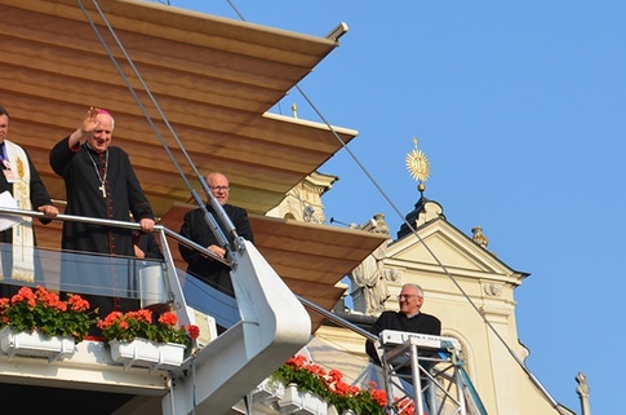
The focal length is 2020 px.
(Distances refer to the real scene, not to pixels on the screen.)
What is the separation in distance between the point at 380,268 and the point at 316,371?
17055 millimetres

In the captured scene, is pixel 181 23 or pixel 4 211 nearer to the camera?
pixel 4 211

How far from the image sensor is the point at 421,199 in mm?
37580

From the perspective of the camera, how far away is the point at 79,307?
15.4m

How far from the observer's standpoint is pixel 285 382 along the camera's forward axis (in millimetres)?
16802

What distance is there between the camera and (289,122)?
2208cm

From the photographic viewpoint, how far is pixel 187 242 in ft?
52.4

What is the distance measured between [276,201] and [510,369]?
1312 cm

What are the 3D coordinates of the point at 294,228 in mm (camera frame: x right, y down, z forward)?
(-207, 237, 23218)

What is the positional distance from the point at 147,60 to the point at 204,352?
5233mm

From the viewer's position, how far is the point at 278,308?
48.1ft

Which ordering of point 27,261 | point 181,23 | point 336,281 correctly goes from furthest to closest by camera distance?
point 336,281, point 181,23, point 27,261

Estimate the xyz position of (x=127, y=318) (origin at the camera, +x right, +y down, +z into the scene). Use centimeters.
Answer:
(-143, 85, 1551)

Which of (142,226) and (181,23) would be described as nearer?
(142,226)

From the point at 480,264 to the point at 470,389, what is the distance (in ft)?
67.8

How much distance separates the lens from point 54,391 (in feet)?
52.2

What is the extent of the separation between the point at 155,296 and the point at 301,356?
6.21 feet

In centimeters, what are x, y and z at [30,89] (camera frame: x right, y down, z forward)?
(-286, -119, 2042)

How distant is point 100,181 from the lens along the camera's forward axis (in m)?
16.0

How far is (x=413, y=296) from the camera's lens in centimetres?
1719

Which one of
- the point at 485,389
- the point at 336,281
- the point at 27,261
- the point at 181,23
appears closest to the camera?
the point at 27,261

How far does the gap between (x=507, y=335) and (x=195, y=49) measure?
1707 cm

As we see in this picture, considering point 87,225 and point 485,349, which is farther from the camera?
point 485,349
